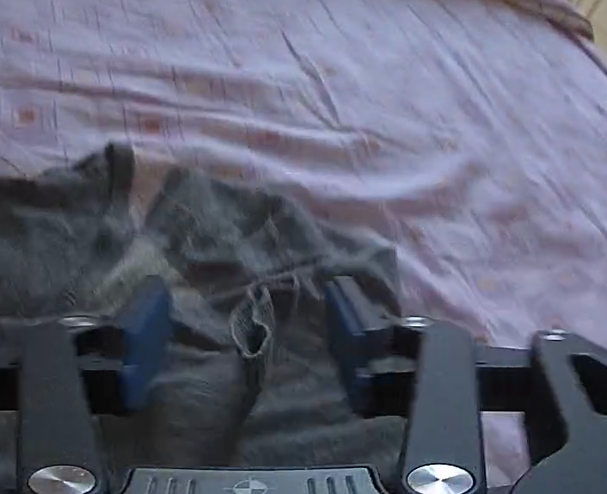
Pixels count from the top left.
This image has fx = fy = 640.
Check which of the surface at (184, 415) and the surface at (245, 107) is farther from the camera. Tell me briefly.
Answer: Farther: the surface at (245, 107)
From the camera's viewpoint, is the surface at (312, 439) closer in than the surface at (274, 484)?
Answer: No
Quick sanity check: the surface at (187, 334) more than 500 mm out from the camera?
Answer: No
